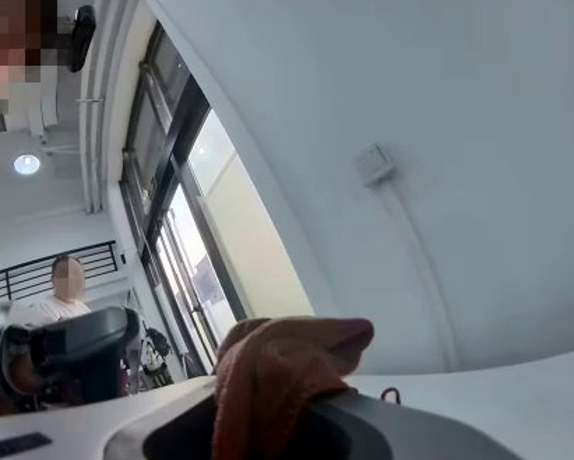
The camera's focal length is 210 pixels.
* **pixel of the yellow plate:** No yellow plate in view.
* **distance between the spot at pixel (249, 241) and the cloth located at (277, 408):** 1.3 m.
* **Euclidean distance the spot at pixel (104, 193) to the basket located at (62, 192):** Not in the image.
